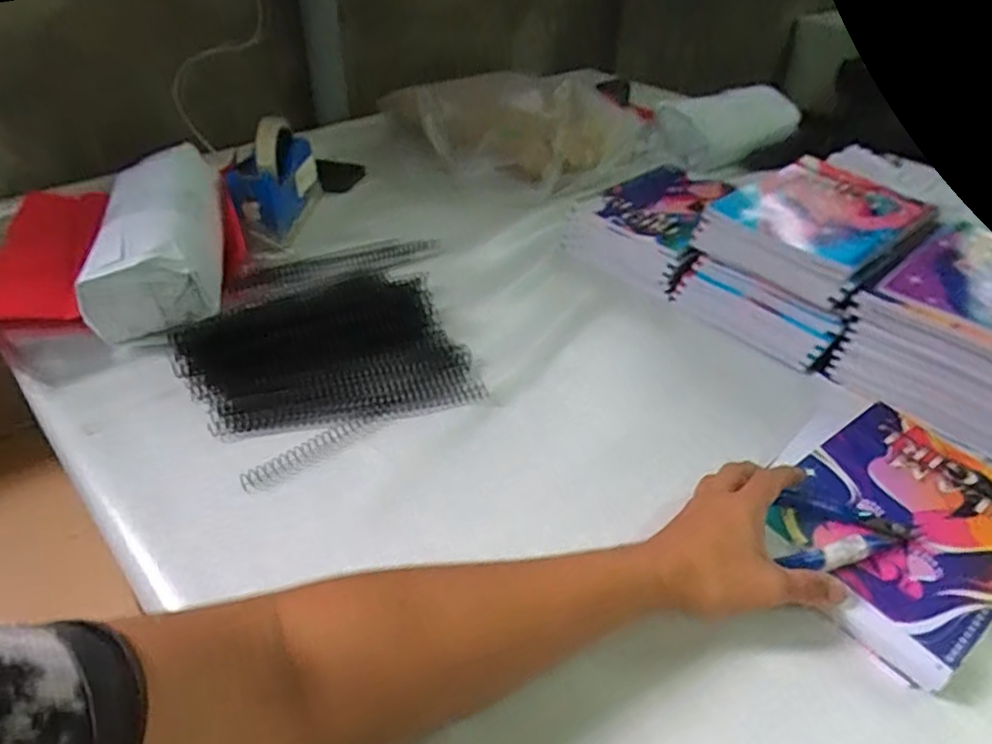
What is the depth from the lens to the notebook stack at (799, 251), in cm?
63.9
